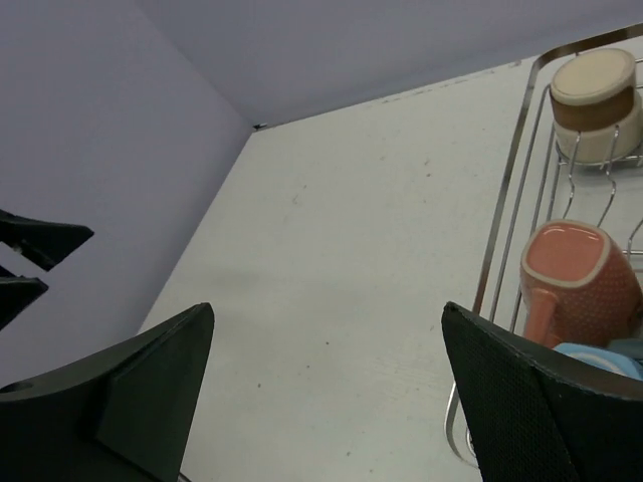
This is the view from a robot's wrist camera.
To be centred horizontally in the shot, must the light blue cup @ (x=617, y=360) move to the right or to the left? left
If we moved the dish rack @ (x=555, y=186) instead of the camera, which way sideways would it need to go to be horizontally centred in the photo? left
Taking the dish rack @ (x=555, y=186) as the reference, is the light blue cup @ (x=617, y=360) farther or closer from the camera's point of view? closer
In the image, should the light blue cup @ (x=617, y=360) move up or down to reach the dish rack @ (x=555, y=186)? up
